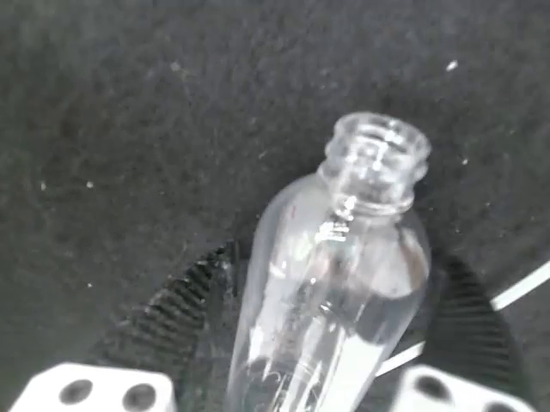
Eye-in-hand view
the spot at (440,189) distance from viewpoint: 4.1 inches
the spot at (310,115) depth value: 3.6 inches
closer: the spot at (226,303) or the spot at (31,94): the spot at (31,94)
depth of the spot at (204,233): 4.5 inches
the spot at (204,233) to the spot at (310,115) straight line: 1.9 inches
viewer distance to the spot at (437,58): 3.3 inches
